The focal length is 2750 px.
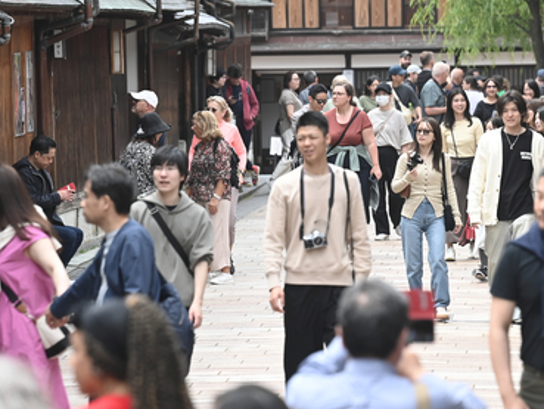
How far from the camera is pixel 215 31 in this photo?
49821 mm

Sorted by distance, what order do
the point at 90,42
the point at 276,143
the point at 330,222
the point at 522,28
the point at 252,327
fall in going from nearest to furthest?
the point at 330,222 < the point at 252,327 < the point at 90,42 < the point at 276,143 < the point at 522,28

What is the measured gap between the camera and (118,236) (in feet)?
41.3

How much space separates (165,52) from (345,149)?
63.6 ft

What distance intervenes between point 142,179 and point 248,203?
74.0 feet

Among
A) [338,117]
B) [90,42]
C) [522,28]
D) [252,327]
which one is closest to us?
[252,327]

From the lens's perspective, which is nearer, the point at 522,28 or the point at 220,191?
the point at 220,191

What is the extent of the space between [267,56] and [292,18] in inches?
48.1

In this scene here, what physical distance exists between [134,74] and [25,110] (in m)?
11.5

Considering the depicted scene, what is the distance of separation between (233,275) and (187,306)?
15149mm

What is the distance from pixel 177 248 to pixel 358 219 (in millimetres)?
1083

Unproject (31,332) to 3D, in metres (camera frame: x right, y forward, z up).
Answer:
(-1.19, 13.66, -0.64)

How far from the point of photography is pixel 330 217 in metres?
15.6

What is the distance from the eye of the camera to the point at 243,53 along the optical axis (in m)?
63.6

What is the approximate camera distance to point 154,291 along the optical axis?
12761 mm

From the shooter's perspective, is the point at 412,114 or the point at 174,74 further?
the point at 174,74

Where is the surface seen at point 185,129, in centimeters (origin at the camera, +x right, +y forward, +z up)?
(-164, 5199, 142)

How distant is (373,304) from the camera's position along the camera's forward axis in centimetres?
784

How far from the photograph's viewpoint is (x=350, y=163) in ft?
97.9

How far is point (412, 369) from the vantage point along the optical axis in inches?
316

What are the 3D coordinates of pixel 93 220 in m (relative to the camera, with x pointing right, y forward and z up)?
(-0.83, 12.89, -0.08)

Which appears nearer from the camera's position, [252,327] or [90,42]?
[252,327]

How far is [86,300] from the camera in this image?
12780 mm
